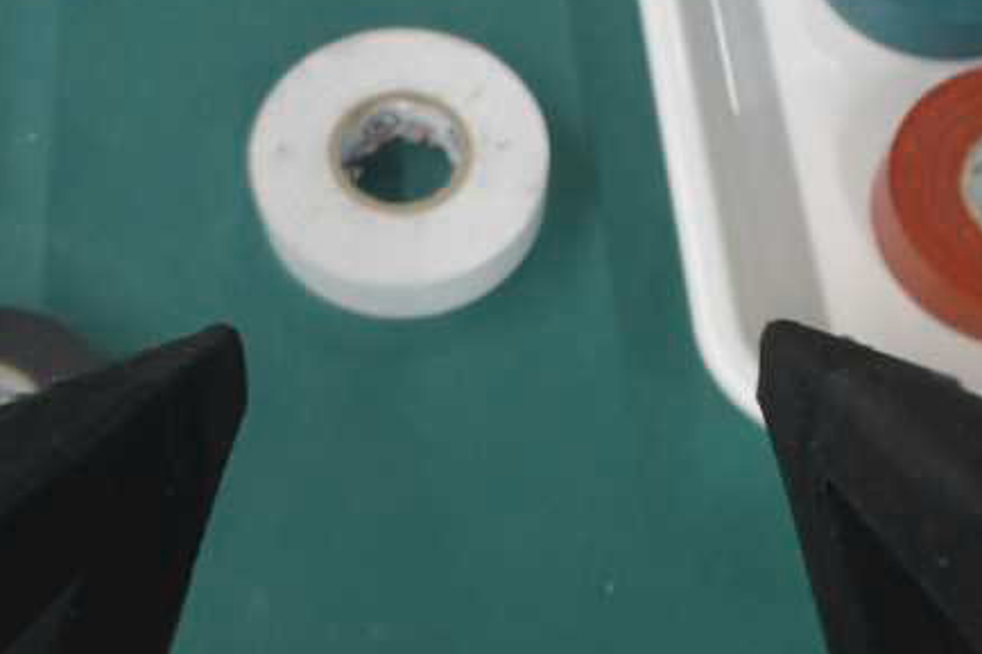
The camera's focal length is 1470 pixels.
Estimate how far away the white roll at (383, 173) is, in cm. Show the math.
Real size ~ 7.4 cm
Edges: (250, 173), (546, 173)
Apparent size = 546 - 250 = 296 px
Depth = focal length * real size / apparent size = 1470 * 7.4 / 296 = 36.8 cm
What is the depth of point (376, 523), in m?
0.35
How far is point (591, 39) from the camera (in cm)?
40.6
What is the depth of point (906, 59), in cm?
40.3
